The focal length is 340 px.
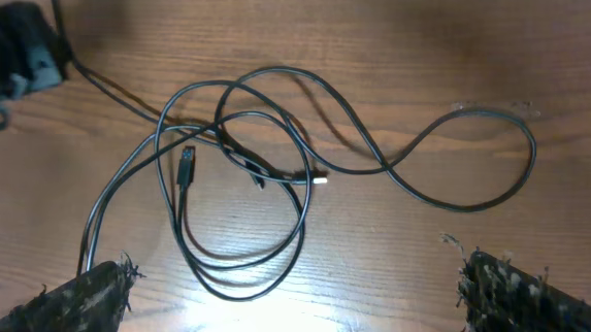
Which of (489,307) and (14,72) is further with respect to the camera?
(14,72)

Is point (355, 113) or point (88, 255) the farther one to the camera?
point (88, 255)

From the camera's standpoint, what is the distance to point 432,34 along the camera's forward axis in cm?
33.4

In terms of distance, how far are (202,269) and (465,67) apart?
0.338 meters

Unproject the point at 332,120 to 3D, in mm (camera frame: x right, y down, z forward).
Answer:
(37, -47, 343)

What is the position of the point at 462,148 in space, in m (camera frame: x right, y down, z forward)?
(0.163, -0.017, 0.330)

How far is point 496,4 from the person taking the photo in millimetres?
329

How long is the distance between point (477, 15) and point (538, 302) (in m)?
0.340

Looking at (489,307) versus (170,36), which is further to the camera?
(170,36)

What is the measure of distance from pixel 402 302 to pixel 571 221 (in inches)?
6.94

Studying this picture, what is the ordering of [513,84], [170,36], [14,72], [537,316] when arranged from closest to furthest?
[537,316] → [14,72] → [513,84] → [170,36]

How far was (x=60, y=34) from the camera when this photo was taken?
0.374 metres

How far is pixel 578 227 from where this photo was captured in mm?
320

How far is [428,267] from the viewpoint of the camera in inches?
13.10

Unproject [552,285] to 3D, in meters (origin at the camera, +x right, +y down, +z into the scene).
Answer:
(0.244, 0.113, 0.321)

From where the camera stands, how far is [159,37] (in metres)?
0.362

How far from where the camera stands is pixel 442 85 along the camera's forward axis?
1.092 ft

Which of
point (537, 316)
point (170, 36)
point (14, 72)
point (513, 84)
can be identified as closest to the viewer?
point (537, 316)

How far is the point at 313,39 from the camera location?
34.6cm

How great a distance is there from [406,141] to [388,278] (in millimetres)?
138

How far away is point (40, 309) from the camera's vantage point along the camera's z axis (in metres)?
0.065

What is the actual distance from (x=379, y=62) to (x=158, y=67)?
235mm

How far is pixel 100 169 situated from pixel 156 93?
0.107 metres
